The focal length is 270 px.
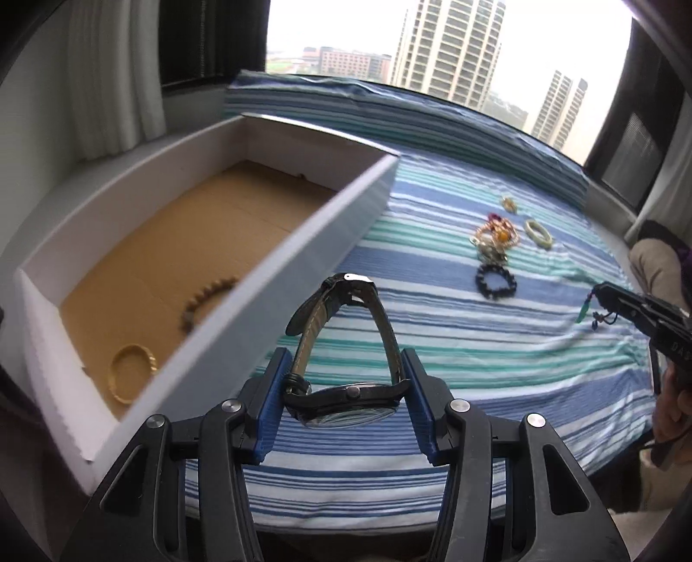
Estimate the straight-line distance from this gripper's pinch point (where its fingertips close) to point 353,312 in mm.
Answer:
159

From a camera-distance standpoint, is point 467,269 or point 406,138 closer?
point 467,269

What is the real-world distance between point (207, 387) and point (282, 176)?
1.258 feet

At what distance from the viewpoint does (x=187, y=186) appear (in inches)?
14.70

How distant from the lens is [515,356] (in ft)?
0.908

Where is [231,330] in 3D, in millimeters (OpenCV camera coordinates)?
(-73, 29, 161)

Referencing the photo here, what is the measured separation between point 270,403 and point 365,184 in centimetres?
24.7

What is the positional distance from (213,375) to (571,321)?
49.7 centimetres

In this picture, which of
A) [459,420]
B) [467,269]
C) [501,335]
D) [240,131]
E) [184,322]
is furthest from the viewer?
[240,131]

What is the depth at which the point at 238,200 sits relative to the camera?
0.379 meters

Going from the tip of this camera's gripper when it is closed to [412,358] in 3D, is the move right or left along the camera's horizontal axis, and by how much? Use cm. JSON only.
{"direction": "right", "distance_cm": 2.6}

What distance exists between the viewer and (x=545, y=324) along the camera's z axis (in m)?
0.315

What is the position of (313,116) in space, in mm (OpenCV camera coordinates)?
(-77, -429, 572)

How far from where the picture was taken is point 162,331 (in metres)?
0.236

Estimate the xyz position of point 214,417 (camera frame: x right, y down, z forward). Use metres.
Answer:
(-0.039, 0.040, 0.068)

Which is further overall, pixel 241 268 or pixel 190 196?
pixel 190 196

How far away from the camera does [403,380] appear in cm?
9.0

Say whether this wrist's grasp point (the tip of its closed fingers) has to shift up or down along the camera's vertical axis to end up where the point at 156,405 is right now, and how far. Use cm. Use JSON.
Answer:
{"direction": "down", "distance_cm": 3.1}

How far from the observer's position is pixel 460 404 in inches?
2.76

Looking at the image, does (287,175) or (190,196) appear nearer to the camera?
(190,196)

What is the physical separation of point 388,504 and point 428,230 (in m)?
0.369

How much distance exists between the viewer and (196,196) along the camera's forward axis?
377 mm

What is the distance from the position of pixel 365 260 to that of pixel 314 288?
9.0 cm

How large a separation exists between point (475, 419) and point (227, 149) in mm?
510

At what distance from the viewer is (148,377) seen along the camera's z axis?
0.670 ft

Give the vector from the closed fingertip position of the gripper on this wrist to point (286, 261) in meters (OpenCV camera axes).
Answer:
(-0.041, -0.053, 0.061)

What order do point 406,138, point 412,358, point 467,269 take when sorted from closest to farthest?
point 412,358 < point 467,269 < point 406,138
